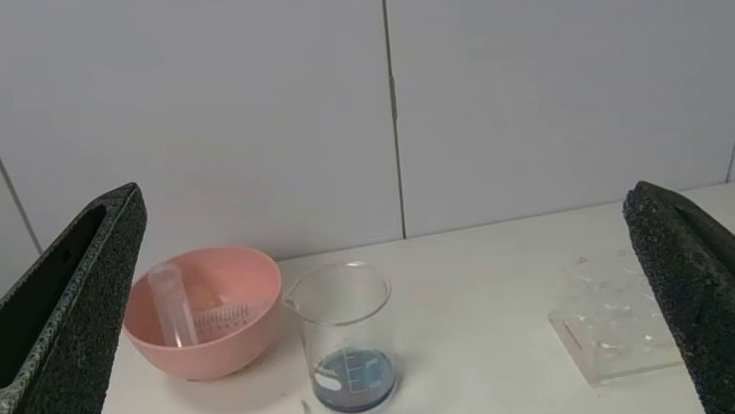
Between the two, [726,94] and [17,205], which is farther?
[726,94]

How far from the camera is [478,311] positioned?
1.969ft

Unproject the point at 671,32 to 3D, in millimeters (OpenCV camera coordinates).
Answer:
(312, -179, 642)

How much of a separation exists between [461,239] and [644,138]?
236mm

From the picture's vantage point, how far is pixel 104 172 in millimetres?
617

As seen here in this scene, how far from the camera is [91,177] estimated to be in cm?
61.7

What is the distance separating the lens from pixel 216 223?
67.1 centimetres

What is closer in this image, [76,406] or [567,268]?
[76,406]

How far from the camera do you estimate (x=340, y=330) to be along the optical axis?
46.7cm

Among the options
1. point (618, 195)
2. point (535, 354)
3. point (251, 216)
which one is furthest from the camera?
point (618, 195)

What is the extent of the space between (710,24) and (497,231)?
305mm

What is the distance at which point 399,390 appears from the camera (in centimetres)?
52.7

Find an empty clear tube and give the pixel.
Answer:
[173, 302]

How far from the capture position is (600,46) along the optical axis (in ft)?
2.091

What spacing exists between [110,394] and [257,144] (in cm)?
28.3

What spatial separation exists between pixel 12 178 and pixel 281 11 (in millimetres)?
321

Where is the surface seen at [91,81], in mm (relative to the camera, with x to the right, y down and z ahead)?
(-263, -119, 568)

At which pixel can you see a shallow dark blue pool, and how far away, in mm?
(353,378), 492 mm

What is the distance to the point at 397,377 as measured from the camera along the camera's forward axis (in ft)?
1.772
